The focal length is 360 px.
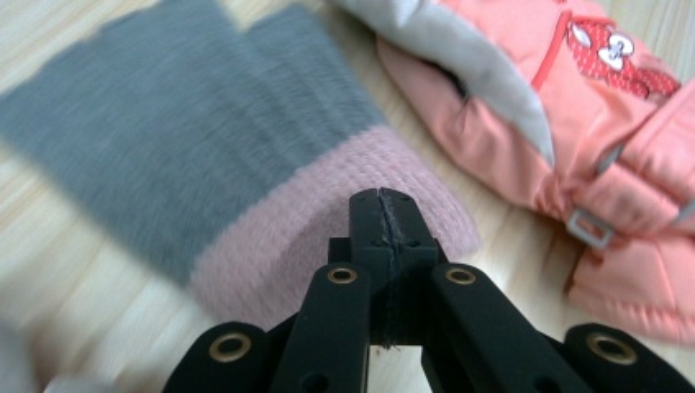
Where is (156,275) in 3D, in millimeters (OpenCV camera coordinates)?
(-61, 26, 113)

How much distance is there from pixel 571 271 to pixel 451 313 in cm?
9.8

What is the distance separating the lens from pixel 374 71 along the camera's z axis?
6.17 inches

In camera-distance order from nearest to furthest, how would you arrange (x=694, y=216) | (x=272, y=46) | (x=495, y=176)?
(x=694, y=216) < (x=495, y=176) < (x=272, y=46)

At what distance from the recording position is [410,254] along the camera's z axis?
0.076 m

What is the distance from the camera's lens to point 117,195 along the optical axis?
121mm

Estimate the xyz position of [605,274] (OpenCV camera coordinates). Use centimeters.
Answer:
(7.8, 2.3, 10.5)

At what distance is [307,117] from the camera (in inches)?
5.42

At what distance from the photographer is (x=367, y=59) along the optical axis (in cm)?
15.9

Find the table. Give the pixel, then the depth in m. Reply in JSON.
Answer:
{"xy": [49, 271], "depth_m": 0.110}

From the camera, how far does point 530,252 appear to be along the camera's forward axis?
5.22 inches

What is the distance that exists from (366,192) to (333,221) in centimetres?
1.3

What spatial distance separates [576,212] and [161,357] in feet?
0.443

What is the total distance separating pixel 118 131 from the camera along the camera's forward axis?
13.1 centimetres

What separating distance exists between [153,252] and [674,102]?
0.570 feet

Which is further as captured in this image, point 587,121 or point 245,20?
point 245,20

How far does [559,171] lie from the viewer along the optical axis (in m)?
0.110

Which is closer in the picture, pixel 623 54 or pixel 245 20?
pixel 623 54
